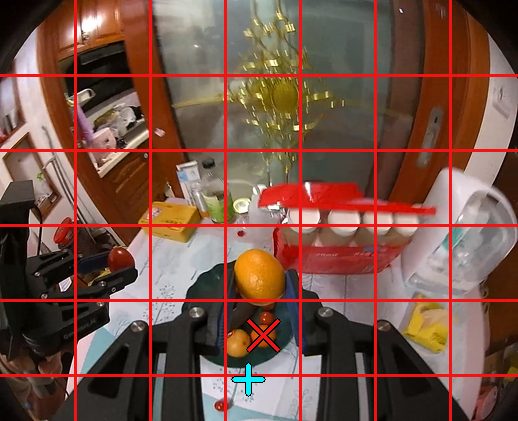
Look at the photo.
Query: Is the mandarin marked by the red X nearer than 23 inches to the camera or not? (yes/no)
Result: Yes
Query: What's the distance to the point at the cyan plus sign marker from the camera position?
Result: 11.3 inches
